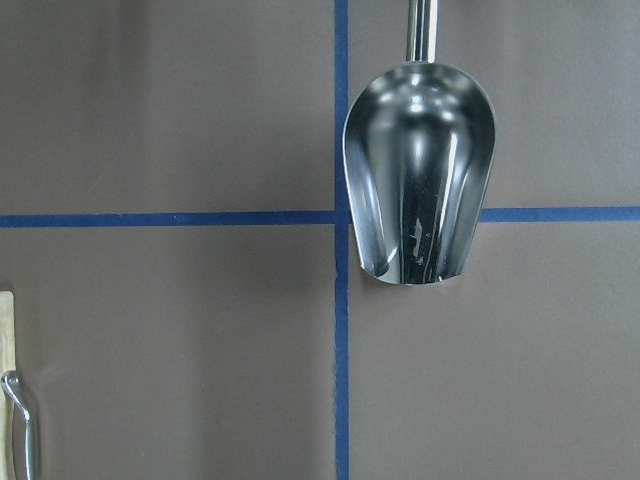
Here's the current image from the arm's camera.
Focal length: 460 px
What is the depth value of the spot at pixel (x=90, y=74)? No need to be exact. 365 mm
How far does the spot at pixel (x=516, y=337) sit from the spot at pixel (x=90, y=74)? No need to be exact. 379 mm
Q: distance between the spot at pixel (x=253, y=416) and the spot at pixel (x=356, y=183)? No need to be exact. 190 mm
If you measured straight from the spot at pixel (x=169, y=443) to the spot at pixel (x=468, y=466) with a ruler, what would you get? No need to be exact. 223 mm
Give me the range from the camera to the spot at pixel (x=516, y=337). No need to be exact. 331 mm
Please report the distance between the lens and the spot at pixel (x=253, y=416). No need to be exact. 349 mm
